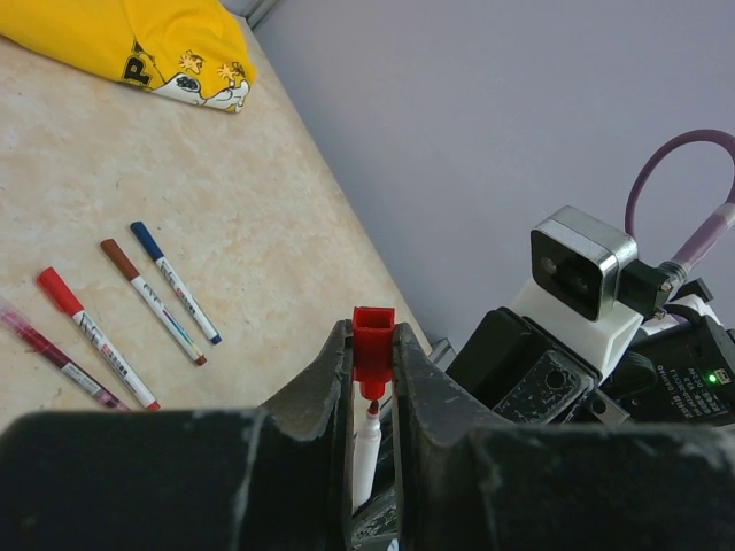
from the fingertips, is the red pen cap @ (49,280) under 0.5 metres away yes
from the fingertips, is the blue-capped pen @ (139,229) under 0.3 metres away no
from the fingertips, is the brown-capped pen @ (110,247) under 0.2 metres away no
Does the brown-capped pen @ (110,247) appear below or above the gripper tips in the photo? above
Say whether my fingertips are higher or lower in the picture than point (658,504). higher
